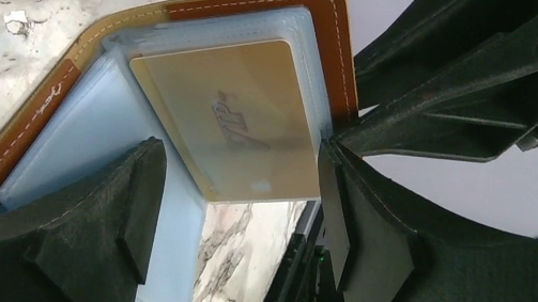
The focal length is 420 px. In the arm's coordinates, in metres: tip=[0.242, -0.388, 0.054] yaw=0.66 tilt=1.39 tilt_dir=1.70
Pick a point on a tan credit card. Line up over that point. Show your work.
Tan credit card: pixel (228, 102)
Spot straight below the gripper: (137, 150)
Gap right in the picture ≈ -0.006 m, ignoring height (the point only appears right of the landing spot because of the viewpoint)
Gap up in the picture ≈ 0.017 m
Picture right, in the arm's axes = (cos(yaw), sin(yaw)) = (cos(0.66), sin(0.66)) = (0.790, 0.613)
Picture up, in the arm's axes = (-sin(yaw), cos(yaw)) = (-0.613, 0.790)
Move = gap right × picture right + gap up × picture up = -0.006 × (0.790, 0.613) + 0.017 × (-0.613, 0.790) = (-0.015, 0.010) m
Target = tip + move = (0.242, -0.388) + (-0.015, 0.010) = (0.227, -0.378) m
Length of the move = √((-0.015)² + 0.010²) = 0.018 m
Already lined up (within 0.02 m)? 0.018 < 0.02, so yes
